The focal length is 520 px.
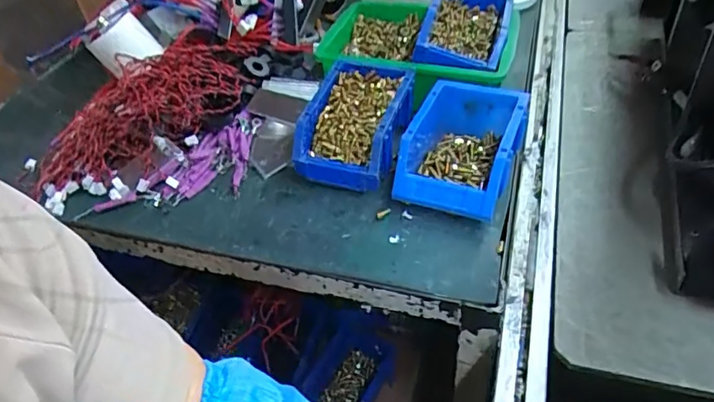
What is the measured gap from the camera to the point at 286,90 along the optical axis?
0.708m

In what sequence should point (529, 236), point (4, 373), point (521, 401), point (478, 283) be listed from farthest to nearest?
point (529, 236) > point (478, 283) > point (521, 401) > point (4, 373)

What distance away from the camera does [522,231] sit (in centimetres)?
56.3

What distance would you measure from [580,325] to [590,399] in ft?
0.234

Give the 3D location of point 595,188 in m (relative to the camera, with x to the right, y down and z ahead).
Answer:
(0.276, -0.014, 0.603)

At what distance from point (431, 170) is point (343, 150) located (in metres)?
0.100

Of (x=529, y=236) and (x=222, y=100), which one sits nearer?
(x=529, y=236)

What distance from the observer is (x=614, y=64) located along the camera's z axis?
0.780 metres

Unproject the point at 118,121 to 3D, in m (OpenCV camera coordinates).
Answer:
(-0.281, -0.093, 0.612)

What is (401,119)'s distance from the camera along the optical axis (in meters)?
0.632

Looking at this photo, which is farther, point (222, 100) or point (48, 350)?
point (222, 100)

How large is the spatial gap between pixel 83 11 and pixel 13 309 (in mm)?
1399

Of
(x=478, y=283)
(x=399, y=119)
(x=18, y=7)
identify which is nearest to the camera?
(x=478, y=283)

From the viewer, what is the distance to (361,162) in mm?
574

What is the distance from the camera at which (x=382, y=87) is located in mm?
628

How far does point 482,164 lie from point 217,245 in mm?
300

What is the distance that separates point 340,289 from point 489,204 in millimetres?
172

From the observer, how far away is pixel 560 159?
659 millimetres

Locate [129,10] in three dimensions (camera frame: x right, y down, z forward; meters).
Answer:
(-0.318, -0.266, 0.728)

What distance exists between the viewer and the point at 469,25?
73.1 centimetres

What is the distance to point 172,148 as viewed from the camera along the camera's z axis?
0.630m

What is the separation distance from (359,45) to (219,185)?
0.974ft

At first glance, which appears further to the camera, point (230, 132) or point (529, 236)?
point (230, 132)
